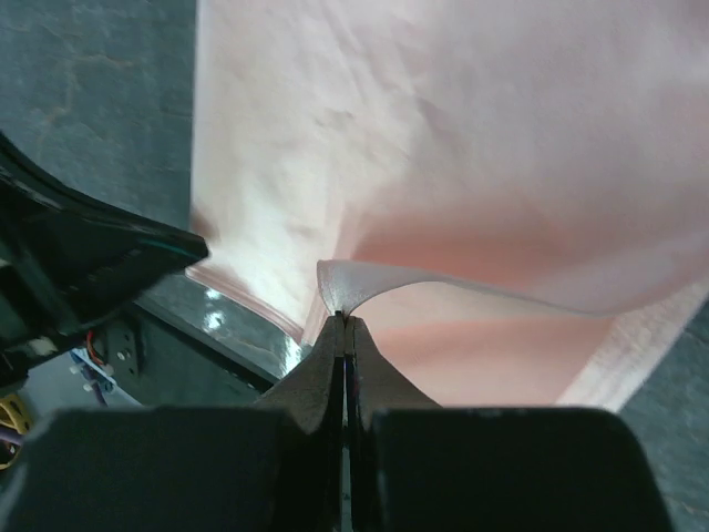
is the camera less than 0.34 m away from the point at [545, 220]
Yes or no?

yes

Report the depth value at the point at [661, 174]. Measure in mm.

148

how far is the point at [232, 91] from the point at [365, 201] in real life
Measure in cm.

10

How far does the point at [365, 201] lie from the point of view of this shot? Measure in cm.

22

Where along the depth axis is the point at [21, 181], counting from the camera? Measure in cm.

19

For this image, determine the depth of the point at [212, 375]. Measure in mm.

350

